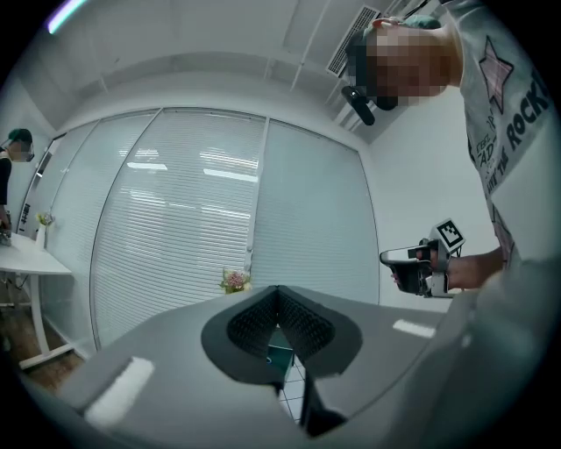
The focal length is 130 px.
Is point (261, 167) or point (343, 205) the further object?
point (343, 205)

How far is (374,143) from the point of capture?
142.2cm

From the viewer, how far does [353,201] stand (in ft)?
3.51

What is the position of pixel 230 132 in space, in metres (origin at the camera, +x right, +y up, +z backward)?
(-0.398, 0.743, -0.920)

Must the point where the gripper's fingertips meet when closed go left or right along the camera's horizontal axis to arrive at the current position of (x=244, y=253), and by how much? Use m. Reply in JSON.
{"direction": "left", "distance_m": 0.203}

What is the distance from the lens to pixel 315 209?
3.047ft

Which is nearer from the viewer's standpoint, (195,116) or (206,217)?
(206,217)

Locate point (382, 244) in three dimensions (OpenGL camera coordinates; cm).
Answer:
(95.1, -19.0, -103.7)

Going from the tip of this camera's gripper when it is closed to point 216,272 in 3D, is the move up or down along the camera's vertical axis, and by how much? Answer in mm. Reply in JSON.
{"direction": "down", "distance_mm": 210}

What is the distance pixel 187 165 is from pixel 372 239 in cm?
157.0

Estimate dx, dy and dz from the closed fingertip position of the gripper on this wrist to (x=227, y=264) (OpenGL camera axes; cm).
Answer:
(-29.4, -17.0, -56.9)

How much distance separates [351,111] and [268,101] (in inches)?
41.69

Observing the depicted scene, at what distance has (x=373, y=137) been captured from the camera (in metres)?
1.44

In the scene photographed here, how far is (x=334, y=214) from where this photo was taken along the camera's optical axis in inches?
38.02

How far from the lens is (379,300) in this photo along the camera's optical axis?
880 millimetres

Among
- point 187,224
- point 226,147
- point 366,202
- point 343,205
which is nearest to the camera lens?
point 187,224

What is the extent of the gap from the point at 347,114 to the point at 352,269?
184.1 cm

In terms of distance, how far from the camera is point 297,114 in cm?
120.7

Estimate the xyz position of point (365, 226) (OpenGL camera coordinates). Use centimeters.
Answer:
(75.1, -2.6, -103.4)

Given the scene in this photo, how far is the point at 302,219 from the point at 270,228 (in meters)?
0.23

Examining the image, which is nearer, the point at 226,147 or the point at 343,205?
the point at 226,147

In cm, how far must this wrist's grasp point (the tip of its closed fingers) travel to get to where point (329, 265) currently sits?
83.4

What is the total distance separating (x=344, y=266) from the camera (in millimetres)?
874

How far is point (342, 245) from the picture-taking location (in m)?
0.91

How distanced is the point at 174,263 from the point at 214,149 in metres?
0.81

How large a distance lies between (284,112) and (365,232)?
4.684ft

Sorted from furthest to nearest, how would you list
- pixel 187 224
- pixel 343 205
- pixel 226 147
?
pixel 343 205 → pixel 226 147 → pixel 187 224
